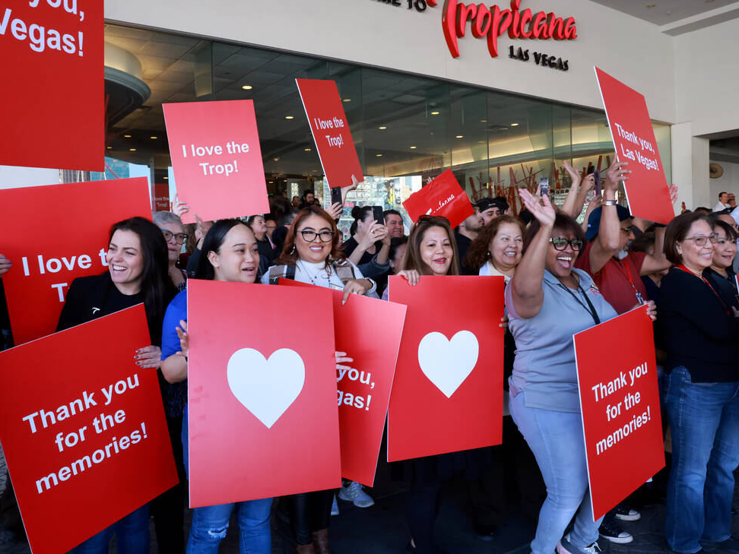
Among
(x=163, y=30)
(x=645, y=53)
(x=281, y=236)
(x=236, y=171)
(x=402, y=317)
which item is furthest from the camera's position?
(x=645, y=53)

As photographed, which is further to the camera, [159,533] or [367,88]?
[367,88]

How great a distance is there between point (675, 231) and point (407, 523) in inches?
81.3

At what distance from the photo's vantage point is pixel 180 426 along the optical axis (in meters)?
2.35

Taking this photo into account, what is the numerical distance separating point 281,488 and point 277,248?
3.04 m

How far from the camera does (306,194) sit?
7528 millimetres

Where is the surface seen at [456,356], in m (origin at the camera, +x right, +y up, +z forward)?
(0.38, -0.35, 2.47)

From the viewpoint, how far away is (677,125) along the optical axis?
12.9 metres

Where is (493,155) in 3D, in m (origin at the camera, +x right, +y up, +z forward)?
(2.07, 2.05, 9.66)

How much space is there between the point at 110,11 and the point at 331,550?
5.49m

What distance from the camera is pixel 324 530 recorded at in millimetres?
2657

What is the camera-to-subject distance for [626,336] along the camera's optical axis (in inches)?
94.5

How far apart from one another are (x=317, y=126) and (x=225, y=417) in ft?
9.04

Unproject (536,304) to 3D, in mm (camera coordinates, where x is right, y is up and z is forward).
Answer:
(654, -108, 2258)

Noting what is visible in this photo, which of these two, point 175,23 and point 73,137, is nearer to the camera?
point 73,137

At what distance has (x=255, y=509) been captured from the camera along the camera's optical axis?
213 cm

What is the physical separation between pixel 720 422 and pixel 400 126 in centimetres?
647

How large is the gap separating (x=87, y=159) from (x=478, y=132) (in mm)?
8283

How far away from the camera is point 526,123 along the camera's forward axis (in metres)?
10.2

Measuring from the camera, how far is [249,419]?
6.21 feet

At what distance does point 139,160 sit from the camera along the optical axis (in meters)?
6.78

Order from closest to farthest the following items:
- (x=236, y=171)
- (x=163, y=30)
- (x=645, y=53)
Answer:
(x=236, y=171) < (x=163, y=30) < (x=645, y=53)
